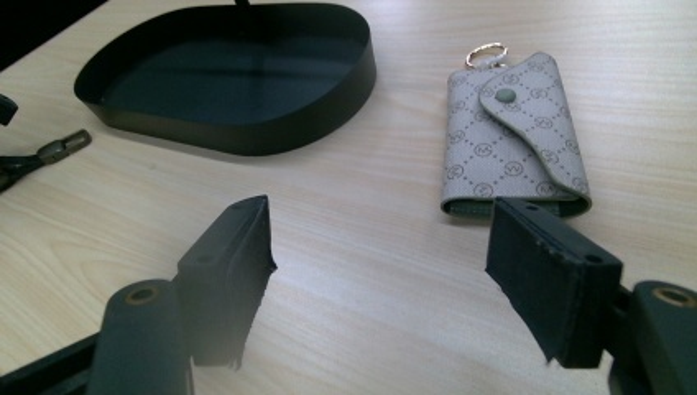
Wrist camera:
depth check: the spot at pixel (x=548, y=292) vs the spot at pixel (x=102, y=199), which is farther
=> the spot at pixel (x=102, y=199)
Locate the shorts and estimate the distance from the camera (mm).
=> can't see any shorts
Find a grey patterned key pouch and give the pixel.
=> (x=512, y=137)
